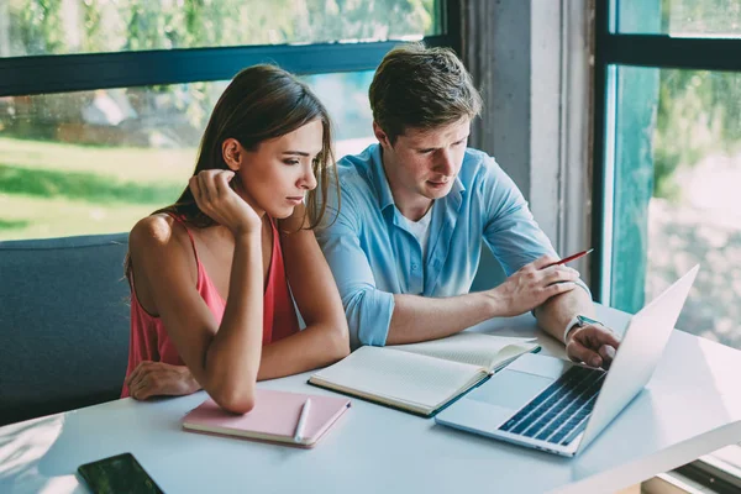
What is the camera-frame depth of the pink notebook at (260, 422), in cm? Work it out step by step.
Edge pixels: (193, 409), (334, 422)
Physical span parallel to the image plane ≈ 21.1 cm
Span in the image = √((334 - 193)² + (422 - 409)²) = 142 px
Focal length ≈ 850 px
Depth = focal length × physical span / span in the image = 850 × 21.1 / 142 = 126.3 cm
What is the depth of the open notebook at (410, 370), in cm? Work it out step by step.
Edge pixels: (308, 378), (540, 348)
Physical span parallel to the image plane ≈ 39.8 cm
Span in the image = √((540 - 308)² + (378 - 348)²) = 234 px
Depth = focal length × physical span / span in the image = 850 × 39.8 / 234 = 144.6 cm
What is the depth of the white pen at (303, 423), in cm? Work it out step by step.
Edge pixels: (308, 397), (296, 443)
Physical span parallel to the image plane ≈ 6.9 cm
Span in the image = √((308 - 296)² + (443 - 397)²) = 48 px
Depth = focal length × physical span / span in the image = 850 × 6.9 / 48 = 122.2 cm
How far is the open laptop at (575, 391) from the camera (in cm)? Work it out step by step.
Edge pixels: (434, 418), (693, 282)
Physical span parallel to the image plane ≈ 43.5 cm
Span in the image = √((693 - 434)² + (418 - 282)²) = 293 px
Depth = focal length × physical span / span in the image = 850 × 43.5 / 293 = 126.2 cm
